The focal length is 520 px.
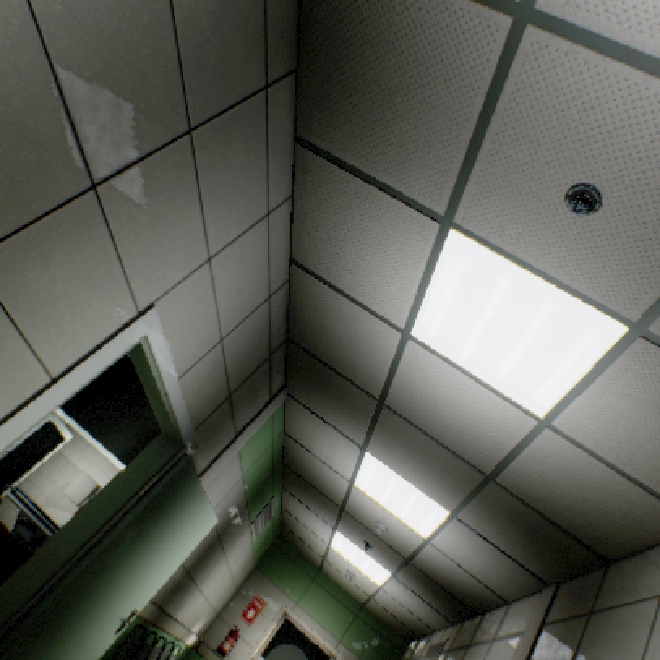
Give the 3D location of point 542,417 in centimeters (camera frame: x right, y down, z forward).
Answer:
(128, 53, 309)

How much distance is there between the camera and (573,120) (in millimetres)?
1886

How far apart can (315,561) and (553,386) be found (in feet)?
26.7

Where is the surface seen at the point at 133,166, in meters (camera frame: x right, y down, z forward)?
(-0.78, -0.65, 2.07)

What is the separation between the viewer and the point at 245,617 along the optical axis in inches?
372

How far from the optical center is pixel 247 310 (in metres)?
3.62

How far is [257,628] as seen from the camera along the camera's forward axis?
30.7 ft

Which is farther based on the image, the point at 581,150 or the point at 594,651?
the point at 594,651

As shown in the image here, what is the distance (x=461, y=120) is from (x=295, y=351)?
276cm

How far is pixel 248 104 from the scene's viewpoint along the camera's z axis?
2.42 m

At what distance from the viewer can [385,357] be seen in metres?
3.74

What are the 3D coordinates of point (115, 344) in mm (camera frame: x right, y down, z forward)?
(-1047, 70, 2591)

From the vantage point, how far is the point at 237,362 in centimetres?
397

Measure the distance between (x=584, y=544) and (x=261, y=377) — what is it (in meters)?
2.82

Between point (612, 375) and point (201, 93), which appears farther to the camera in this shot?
point (612, 375)

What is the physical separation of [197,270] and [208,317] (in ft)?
1.50

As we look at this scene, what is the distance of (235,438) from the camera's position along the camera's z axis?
485cm

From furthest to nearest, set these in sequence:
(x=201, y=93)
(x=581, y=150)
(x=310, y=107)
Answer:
(x=310, y=107)
(x=201, y=93)
(x=581, y=150)

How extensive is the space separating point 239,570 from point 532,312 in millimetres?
7772

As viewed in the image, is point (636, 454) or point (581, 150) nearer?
point (581, 150)

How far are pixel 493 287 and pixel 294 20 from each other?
5.26 feet

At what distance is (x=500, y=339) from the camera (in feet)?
9.46

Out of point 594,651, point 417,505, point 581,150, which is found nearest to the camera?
point 581,150
